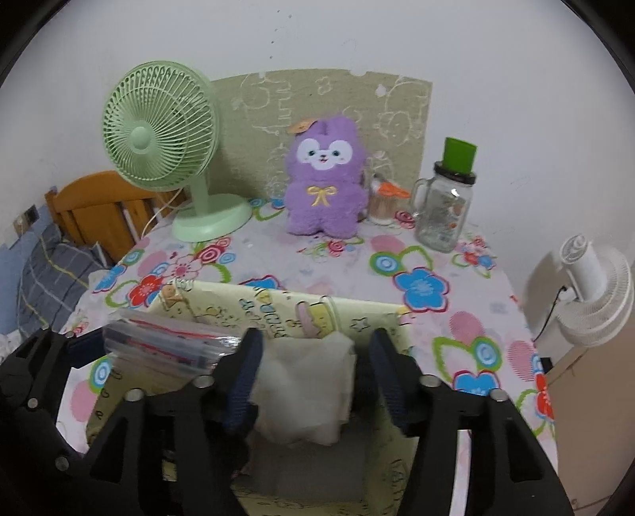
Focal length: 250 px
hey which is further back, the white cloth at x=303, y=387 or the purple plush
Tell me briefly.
Probably the purple plush.
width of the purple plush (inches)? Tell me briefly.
About 4.7 inches, judging by the image.
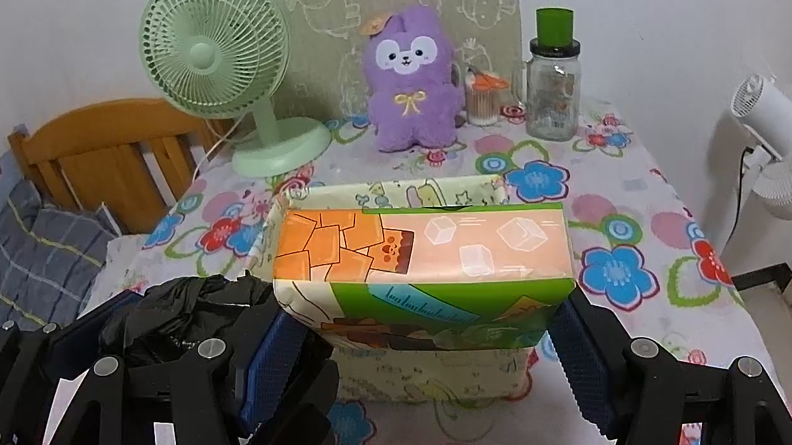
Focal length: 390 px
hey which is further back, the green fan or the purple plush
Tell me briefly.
Probably the purple plush.
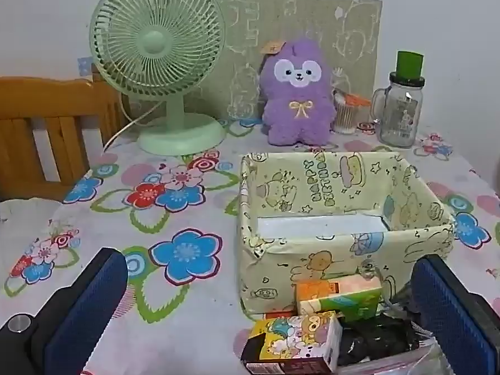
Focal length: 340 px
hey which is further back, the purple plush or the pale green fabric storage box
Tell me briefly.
Probably the purple plush.
